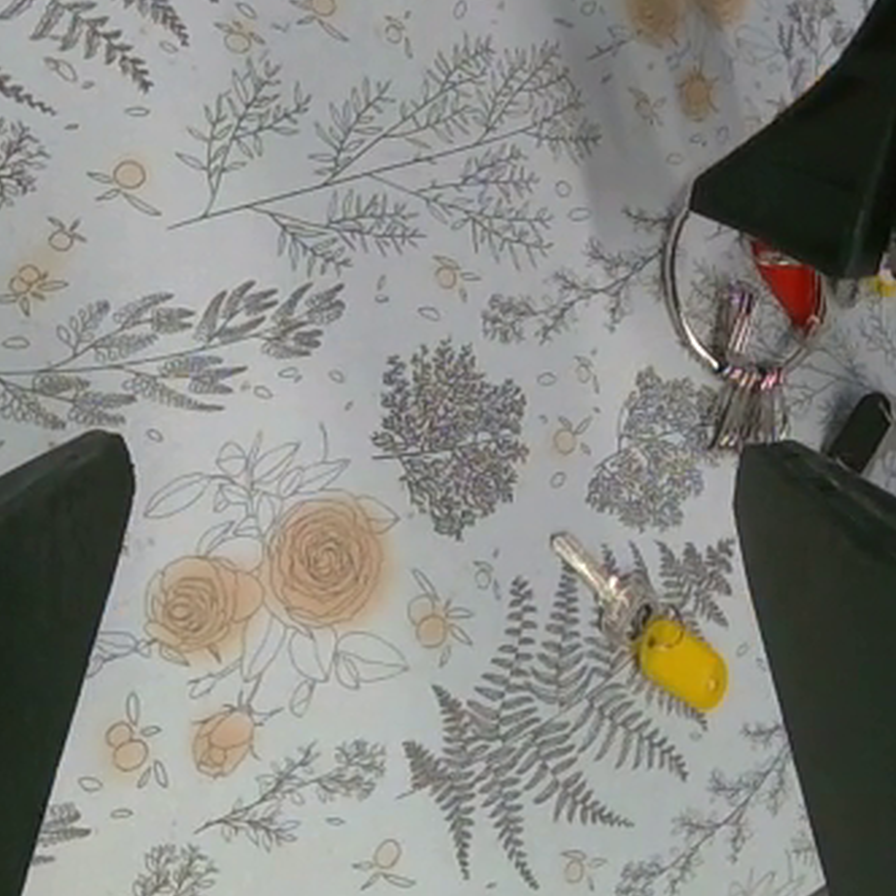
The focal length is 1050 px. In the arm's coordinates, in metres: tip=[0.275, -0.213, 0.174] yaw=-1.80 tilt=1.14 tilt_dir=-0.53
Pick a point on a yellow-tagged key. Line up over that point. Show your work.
Yellow-tagged key: at (673, 654)
Where the gripper would land: (110, 488)
Offset right in the image ~ 0.197 m
Offset up in the image ~ -0.056 m
Image right, in the arm's axes = (cos(yaw), sin(yaw)) = (cos(-1.80), sin(-1.80)) = (-0.227, -0.974)
Image up, in the arm's axes = (-sin(yaw), cos(yaw)) = (0.974, -0.227)
Move = offset right * image right + offset up * image up = 0.197 * (-0.227, -0.974) + (-0.056) * (0.974, -0.227) = (-0.099, -0.179) m
Target = tip + move = (0.275, -0.213) + (-0.099, -0.179) = (0.176, -0.392) m
Distance to move = sqrt((-0.099)**2 + (-0.179)**2) = 0.205 m
Lined up to begin with (within 0.02 m)? 0.205 >= 0.02, so no
